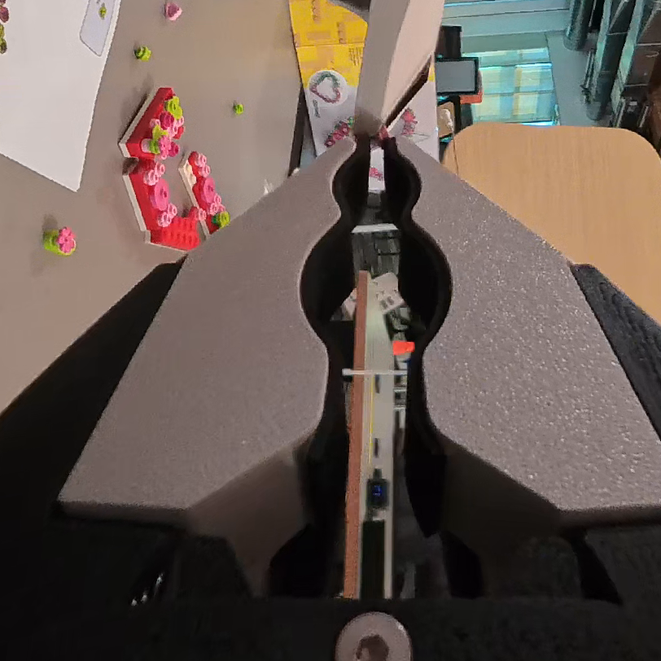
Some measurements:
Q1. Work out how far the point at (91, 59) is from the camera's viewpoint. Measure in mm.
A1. Its depth is about 274 millimeters.

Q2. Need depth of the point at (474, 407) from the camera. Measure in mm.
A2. 77 millimeters.

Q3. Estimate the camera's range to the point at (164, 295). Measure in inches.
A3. Around 4 inches.

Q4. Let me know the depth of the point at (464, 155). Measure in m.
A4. Approximately 0.62 meters.

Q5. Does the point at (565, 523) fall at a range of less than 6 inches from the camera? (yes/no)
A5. yes

